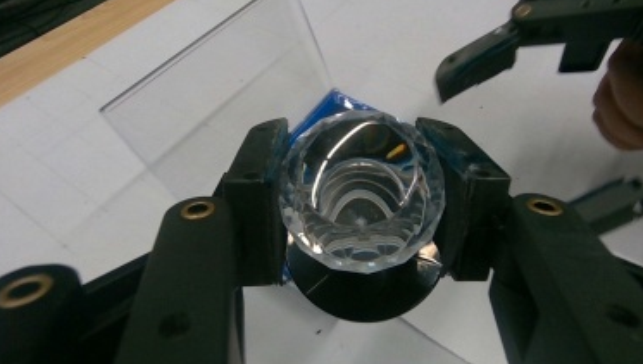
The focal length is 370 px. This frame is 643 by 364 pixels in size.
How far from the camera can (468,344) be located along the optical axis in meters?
0.191

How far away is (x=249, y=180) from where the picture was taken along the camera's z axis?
0.265ft

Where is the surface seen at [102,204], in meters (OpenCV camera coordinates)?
(-0.144, 0.015, 0.248)

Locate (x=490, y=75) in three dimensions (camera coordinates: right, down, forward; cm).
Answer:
(8.0, -5.1, 17.3)

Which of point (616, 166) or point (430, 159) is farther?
point (616, 166)

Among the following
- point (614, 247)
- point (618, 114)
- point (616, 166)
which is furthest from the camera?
point (616, 166)

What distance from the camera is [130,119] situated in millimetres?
180

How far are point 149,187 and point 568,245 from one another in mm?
248

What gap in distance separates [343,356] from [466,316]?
6.9cm

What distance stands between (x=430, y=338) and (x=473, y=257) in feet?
0.416

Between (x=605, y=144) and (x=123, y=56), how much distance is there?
1.309 ft

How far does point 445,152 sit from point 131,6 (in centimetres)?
43.8

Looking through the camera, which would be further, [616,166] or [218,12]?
[218,12]

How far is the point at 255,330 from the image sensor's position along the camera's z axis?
200 mm

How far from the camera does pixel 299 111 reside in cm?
28.1

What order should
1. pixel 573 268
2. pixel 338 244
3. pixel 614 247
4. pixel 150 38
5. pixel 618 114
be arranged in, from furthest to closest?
pixel 150 38 > pixel 614 247 > pixel 618 114 > pixel 338 244 > pixel 573 268

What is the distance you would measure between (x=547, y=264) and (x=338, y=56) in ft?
0.961

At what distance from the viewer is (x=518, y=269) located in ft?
0.239

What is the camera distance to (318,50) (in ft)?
0.862

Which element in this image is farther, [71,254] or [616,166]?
[616,166]

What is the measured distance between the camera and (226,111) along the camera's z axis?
231 mm

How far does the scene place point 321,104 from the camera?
0.884 ft

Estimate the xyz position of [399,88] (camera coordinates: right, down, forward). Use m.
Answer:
(0.063, -0.076, 0.299)
